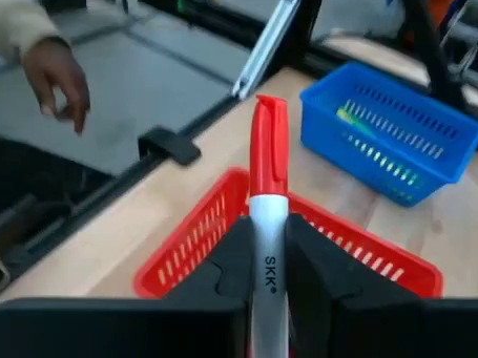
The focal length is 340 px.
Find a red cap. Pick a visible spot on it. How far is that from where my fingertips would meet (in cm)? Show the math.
Where the fingertips would meet: pixel (263, 227), depth ≈ 10.9 cm
Red cap: pixel (269, 151), depth ≈ 10.9 cm
Forward = object depth - fingertip depth = 10.9 - 10.9 = 0.0 cm
Right of the fingertips ≈ 0.2 cm
Down from the fingertips ≈ -2.4 cm
Distance = √(forward² + right² + down²) = √(0.0² + 0.2² + (-2.4)²) = 2.4 cm
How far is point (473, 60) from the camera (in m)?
1.69
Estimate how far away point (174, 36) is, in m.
2.27
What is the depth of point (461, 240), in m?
0.30
